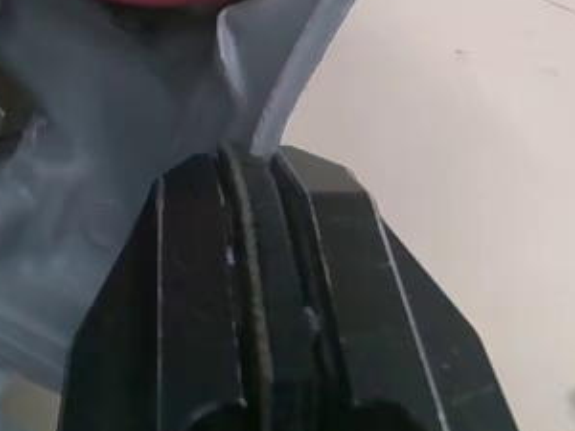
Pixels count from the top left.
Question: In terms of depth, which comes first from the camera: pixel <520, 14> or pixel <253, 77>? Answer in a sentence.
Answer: Of the two, pixel <520, 14> and pixel <253, 77>, the one nearest the camera is pixel <253, 77>.

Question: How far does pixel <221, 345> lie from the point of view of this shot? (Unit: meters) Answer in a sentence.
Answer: The estimated depth of pixel <221, 345> from the camera is 0.061 m.

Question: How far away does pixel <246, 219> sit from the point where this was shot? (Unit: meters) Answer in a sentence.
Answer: In this image, the depth of pixel <246, 219> is roughly 0.076 m.

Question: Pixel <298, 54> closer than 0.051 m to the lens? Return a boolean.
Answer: False

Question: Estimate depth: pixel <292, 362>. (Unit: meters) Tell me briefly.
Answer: The photo places pixel <292, 362> at a depth of 0.060 m.

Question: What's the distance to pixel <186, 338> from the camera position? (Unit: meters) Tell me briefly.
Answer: The distance from the camera to pixel <186, 338> is 0.061 m.

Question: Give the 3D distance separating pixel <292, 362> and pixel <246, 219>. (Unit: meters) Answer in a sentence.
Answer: The vector from pixel <292, 362> to pixel <246, 219> has a length of 0.020 m.

